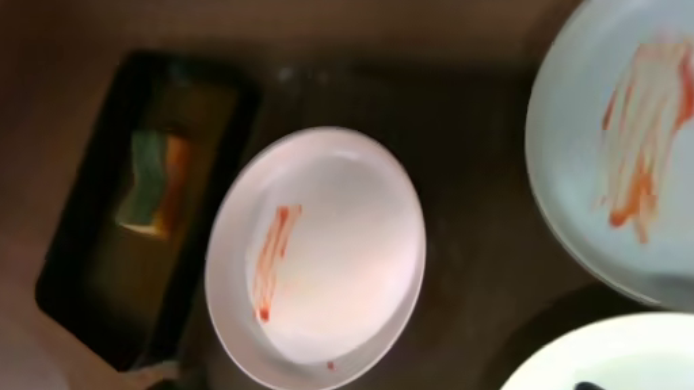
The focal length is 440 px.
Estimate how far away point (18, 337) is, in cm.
50.8
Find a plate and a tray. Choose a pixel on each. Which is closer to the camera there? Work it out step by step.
Plate: at (315, 270), depth ≈ 33.3 cm
Tray: at (118, 276), depth ≈ 44.2 cm
Depths: 33.3 < 44.2
Closer: plate
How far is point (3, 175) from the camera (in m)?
0.609
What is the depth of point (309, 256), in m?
0.337
